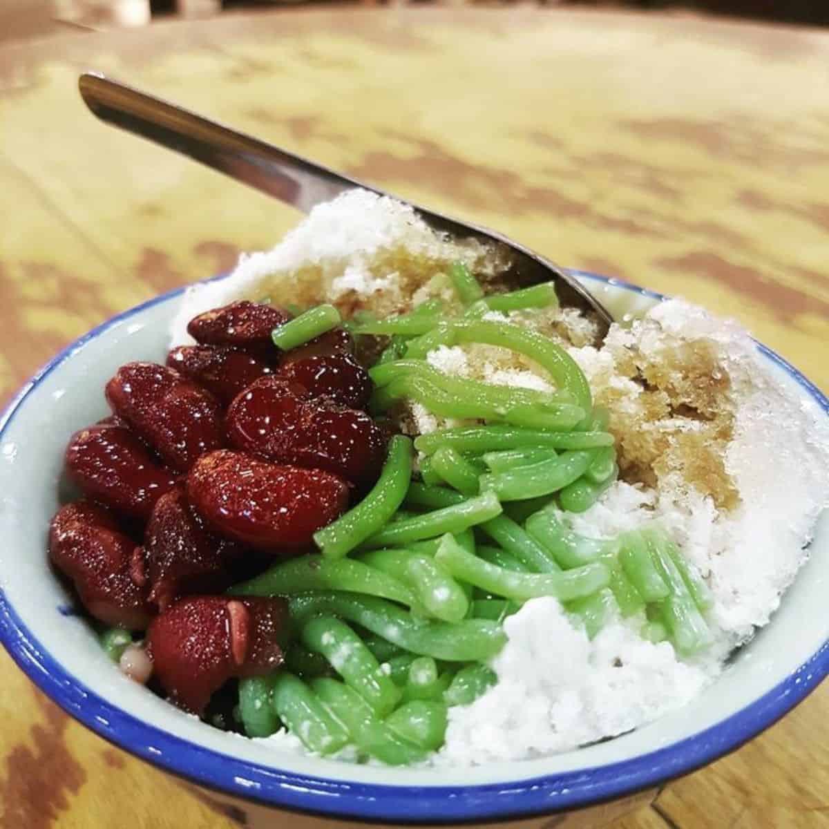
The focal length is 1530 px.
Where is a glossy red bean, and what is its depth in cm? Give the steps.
Pixel: (264, 499)
Endpoints: (186, 488), (340, 512)
Size in the image = sqrt((340 - 186)^2 + (512 - 488)^2) = 156 px
Actual size ≈ 2.1 cm
Distance = focal length * actual size / size in the image = 1530 * 2.1 / 156 = 20.6 cm
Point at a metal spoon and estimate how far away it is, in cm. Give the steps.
Pixel: (298, 175)
Endpoints: (78, 84), (608, 316)
Size in the image = sqrt((608 - 78)^2 + (316 - 84)^2) = 579 px
Actual size ≈ 10.6 cm
Distance = focal length * actual size / size in the image = 1530 * 10.6 / 579 = 28.0 cm
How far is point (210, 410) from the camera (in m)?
0.222
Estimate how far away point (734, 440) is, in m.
0.222
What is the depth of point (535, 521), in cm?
21.1
